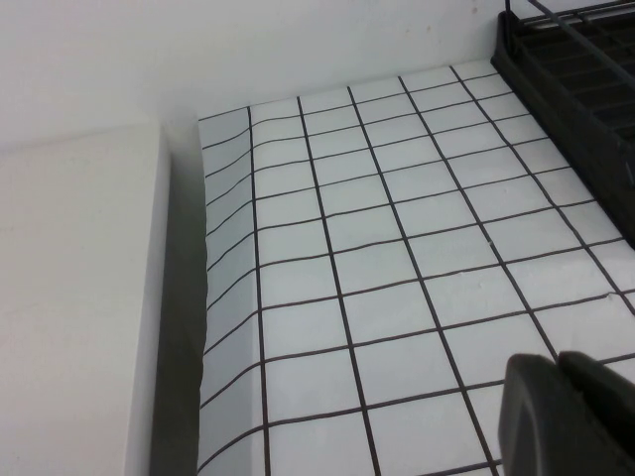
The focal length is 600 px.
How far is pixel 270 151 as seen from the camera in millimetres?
509

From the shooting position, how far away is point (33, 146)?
0.572m

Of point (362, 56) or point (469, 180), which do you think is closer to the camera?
point (469, 180)

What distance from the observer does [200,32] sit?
52.8cm

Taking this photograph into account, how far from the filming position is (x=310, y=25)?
1.774 feet

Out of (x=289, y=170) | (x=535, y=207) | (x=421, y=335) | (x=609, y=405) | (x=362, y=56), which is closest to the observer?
(x=609, y=405)

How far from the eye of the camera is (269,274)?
38.8cm

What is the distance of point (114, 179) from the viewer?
504 millimetres

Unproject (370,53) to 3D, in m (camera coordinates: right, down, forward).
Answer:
(0.047, -0.178, 0.565)

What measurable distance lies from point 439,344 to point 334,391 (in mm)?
62

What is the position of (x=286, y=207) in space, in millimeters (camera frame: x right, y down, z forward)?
(-25, -26, 442)

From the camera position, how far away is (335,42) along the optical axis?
555mm

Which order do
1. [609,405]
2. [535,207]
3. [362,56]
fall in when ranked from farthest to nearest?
[362,56], [535,207], [609,405]

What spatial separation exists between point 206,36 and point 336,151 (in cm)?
15.9

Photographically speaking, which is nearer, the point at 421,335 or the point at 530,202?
the point at 421,335

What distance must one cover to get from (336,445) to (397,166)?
0.240 metres

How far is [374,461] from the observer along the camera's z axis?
10.98 inches

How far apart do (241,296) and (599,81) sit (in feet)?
1.056

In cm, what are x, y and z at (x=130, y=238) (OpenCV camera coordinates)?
(-13.7, -0.4, 43.8)

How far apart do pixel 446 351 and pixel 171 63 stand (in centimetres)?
36.9

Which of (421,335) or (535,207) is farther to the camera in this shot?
(535,207)

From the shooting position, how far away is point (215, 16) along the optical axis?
522 mm

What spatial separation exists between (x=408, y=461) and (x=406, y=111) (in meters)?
0.331
